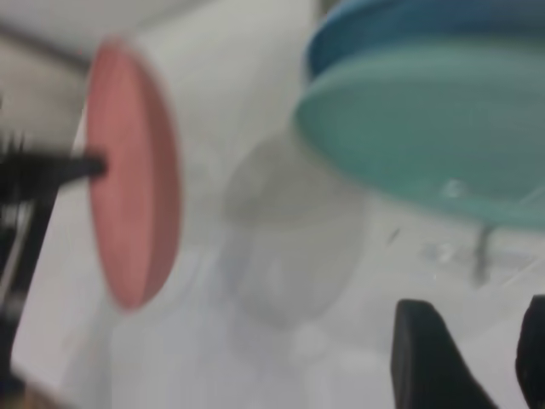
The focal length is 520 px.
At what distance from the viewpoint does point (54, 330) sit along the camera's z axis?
2.465 feet

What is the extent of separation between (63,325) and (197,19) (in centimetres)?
46.5

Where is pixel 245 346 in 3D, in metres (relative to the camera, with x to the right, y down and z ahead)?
(-0.021, 0.127, 0.479)

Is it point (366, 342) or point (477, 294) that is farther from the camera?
point (366, 342)

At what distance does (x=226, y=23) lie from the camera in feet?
2.14

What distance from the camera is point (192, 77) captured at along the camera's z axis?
675 mm

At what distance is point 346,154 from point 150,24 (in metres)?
0.60

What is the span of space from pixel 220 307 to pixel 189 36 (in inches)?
15.35

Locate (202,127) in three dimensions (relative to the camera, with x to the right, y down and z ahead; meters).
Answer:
(-0.080, -0.099, 0.630)

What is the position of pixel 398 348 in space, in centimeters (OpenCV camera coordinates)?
(3.0, 3.2, 11.9)

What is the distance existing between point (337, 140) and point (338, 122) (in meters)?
0.02

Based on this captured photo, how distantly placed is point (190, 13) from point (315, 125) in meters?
0.50

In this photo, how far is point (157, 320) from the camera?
58.5cm

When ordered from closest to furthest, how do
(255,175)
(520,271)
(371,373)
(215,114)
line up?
(520,271) < (371,373) < (255,175) < (215,114)

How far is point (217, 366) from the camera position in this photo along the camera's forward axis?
1.636ft

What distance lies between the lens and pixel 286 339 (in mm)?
448

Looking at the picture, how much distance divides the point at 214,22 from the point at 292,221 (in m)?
0.33

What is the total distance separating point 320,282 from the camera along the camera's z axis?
439mm

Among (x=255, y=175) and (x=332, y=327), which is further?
(x=255, y=175)

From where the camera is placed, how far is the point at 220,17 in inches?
26.29

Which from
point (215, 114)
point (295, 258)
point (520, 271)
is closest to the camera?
point (520, 271)

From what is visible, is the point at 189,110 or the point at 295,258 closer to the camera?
the point at 295,258

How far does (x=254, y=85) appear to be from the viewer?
57.9cm
